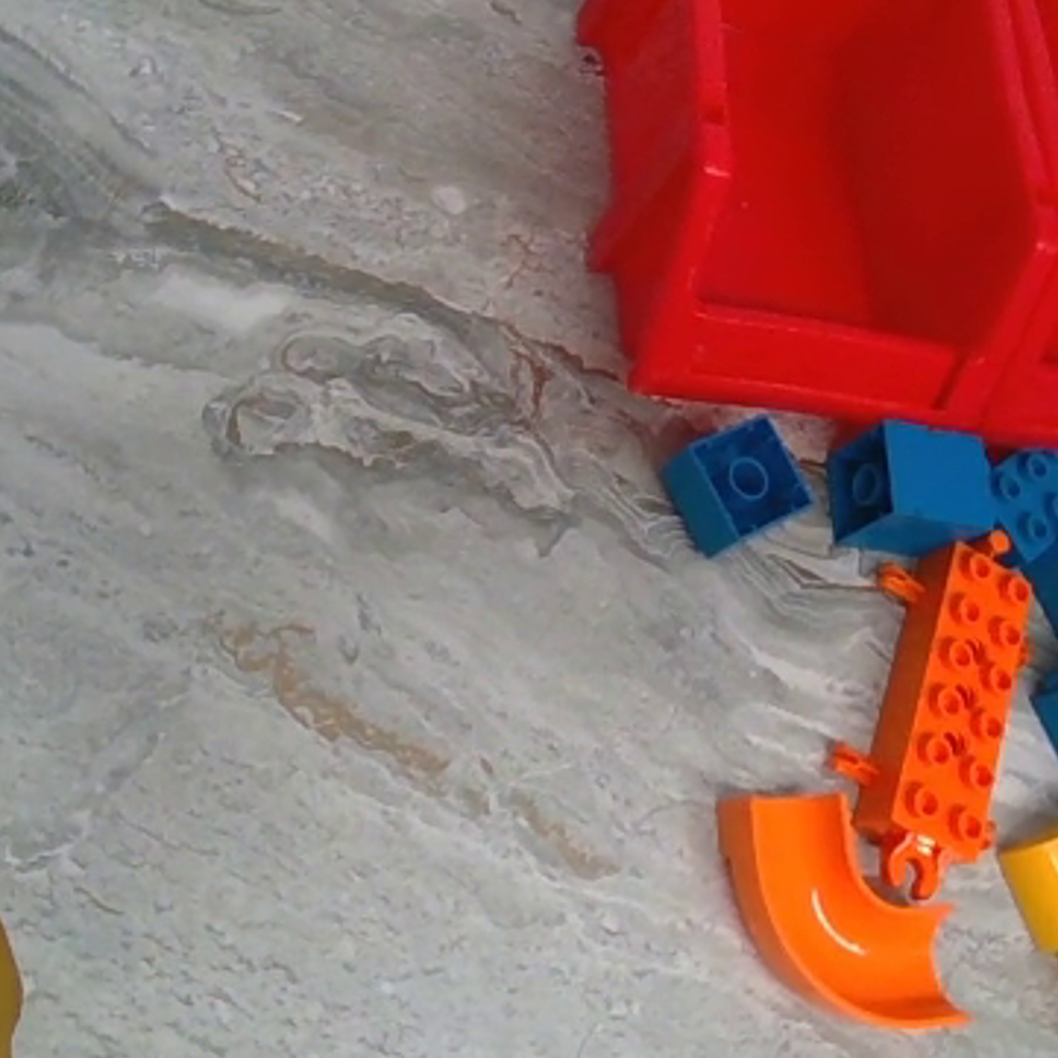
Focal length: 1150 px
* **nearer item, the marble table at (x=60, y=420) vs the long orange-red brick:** The marble table.
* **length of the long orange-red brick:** 4.4 inches.
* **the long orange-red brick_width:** 1.5 inches.
